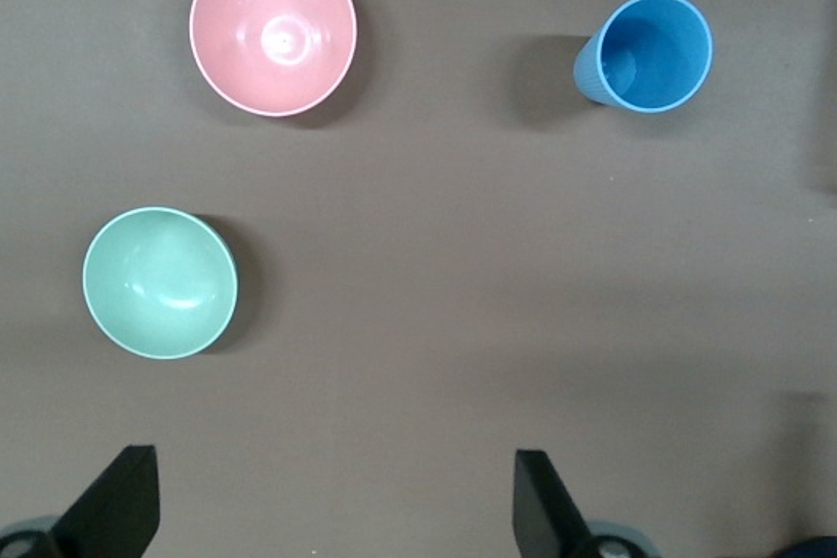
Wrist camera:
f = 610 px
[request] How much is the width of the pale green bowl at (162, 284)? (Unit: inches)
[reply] 5.2
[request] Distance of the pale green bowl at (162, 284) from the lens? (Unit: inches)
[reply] 22.6
